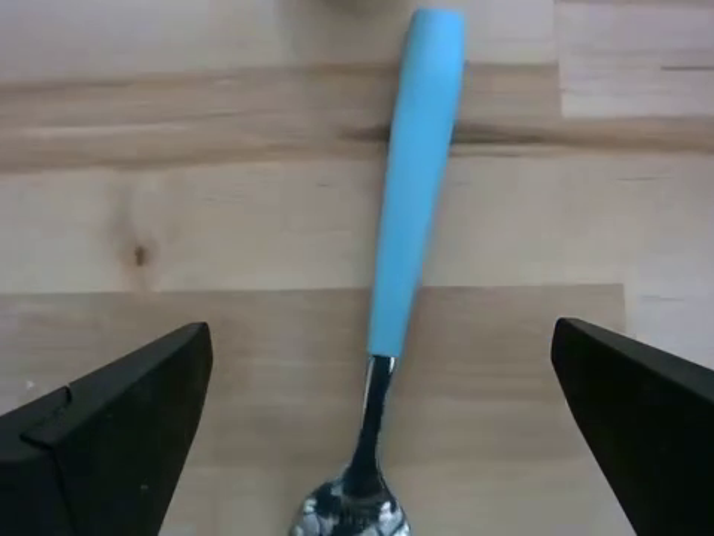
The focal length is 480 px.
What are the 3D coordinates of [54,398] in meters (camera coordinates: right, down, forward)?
(-0.045, 0.019, 0.070)

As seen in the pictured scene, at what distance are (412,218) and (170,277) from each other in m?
0.064

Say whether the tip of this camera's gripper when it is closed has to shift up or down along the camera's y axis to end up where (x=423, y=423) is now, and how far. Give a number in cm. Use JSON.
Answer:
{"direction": "down", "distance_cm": 2.1}

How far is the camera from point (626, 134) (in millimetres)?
129

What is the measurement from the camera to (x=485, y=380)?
12.4 cm

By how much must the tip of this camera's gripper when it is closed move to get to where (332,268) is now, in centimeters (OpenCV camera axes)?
(-1.5, -1.8, 1.6)

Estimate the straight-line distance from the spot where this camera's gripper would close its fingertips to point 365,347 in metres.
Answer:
0.016

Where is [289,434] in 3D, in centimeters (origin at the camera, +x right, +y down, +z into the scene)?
(-1.7, 4.2, 12.3)

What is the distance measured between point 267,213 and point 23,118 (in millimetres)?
70

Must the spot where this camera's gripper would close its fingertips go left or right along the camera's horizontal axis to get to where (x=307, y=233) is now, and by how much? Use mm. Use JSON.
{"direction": "left", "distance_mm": 21}

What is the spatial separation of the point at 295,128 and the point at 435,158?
3.8cm

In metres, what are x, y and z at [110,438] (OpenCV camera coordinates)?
(-0.036, 0.025, 0.069)

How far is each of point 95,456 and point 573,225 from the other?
4.59 inches

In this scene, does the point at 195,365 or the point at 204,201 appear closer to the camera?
the point at 195,365

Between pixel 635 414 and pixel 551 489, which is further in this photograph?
pixel 551 489

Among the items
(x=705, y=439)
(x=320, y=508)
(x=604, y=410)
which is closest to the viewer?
(x=705, y=439)

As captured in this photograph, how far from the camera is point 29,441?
59mm

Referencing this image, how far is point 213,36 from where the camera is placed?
12.9cm

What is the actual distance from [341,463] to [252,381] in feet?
0.100

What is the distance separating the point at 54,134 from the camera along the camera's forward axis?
0.127 metres

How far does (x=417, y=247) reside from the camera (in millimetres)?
119

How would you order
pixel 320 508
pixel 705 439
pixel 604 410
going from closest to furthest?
1. pixel 705 439
2. pixel 604 410
3. pixel 320 508

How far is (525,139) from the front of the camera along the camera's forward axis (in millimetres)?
129

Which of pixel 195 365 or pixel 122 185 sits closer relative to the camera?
pixel 195 365

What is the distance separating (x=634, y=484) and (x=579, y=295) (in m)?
0.049

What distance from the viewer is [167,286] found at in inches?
4.92

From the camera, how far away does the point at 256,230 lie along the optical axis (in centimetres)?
12.6
